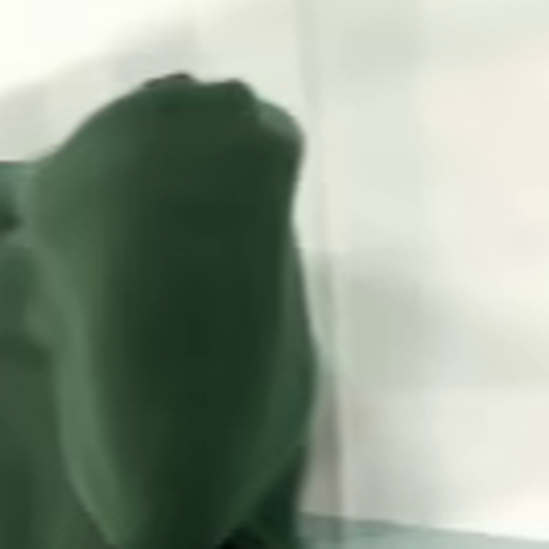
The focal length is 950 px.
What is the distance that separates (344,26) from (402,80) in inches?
0.92

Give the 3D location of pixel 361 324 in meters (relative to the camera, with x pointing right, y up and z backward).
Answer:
(0.025, -0.014, -0.278)

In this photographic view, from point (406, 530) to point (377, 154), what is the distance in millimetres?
107

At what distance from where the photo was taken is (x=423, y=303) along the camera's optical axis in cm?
26.4

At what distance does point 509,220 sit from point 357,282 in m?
0.050

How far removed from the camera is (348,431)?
285mm

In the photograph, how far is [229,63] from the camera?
295 mm

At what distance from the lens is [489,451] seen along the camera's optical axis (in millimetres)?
257

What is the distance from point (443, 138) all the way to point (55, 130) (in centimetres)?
16.0

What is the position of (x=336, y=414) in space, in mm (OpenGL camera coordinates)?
(19, -42, -287)

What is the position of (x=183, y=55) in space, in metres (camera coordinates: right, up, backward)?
(-0.029, 0.069, -0.307)

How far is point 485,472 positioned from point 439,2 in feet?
0.399

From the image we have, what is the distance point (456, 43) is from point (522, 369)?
83mm

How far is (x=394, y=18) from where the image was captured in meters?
0.257

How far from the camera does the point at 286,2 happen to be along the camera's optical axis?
278 mm

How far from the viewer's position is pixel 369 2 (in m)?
0.261

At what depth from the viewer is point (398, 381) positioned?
0.894ft

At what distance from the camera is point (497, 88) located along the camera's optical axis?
0.792ft
